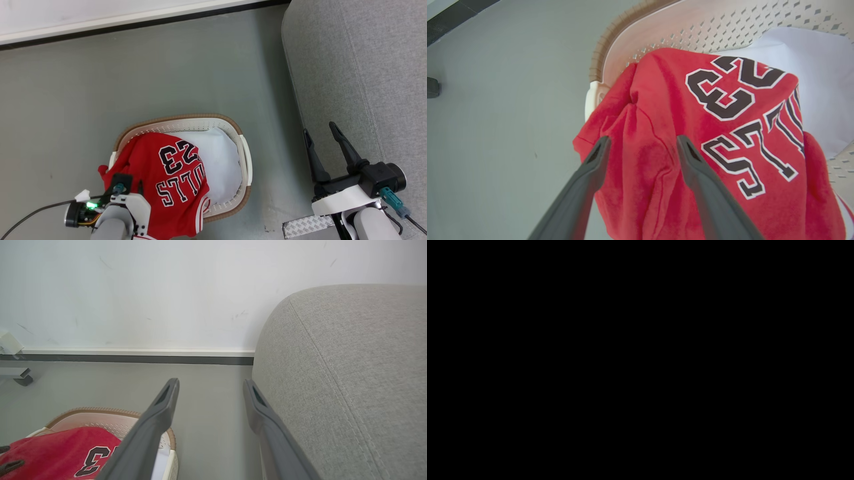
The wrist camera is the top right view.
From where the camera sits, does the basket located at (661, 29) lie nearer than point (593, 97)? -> nope
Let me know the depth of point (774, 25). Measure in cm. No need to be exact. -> about 21 cm
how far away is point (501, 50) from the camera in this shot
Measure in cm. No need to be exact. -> about 37 cm
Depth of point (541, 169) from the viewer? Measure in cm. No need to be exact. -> about 34 cm
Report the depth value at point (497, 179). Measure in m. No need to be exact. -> about 0.35 m
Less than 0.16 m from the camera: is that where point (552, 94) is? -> nope
